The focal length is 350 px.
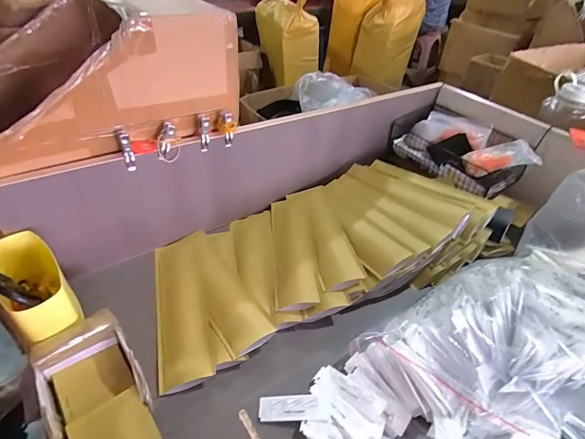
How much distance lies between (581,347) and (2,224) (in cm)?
79.6

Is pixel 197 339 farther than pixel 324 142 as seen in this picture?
No

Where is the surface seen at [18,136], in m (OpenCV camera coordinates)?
(-0.351, -0.106, 0.453)

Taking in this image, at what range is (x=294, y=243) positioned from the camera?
64.3 centimetres

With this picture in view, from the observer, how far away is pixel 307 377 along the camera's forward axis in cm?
49.6

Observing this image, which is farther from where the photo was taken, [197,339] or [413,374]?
[197,339]

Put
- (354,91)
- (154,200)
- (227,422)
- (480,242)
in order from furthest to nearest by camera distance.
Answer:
(354,91), (480,242), (154,200), (227,422)

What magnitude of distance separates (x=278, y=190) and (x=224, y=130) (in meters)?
0.193

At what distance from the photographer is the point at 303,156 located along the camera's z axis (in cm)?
73.1

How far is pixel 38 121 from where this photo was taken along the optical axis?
462mm

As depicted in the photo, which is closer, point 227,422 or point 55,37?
point 227,422

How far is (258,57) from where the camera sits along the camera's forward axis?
2.158m

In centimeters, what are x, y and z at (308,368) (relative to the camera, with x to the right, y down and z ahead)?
(2.3, 21.4, 50.6)

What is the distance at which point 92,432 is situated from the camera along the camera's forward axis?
0.404m

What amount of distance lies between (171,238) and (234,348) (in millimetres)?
261

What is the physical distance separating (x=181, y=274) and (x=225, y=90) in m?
0.323

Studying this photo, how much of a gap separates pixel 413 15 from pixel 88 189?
2342 millimetres

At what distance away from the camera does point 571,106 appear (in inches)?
29.89

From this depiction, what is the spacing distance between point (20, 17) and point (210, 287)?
678 millimetres

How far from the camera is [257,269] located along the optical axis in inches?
23.92

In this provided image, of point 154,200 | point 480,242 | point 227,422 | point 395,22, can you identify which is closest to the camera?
point 227,422

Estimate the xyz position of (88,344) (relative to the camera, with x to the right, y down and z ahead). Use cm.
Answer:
(-26.9, 16.5, 46.5)

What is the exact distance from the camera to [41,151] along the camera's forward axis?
0.490 metres
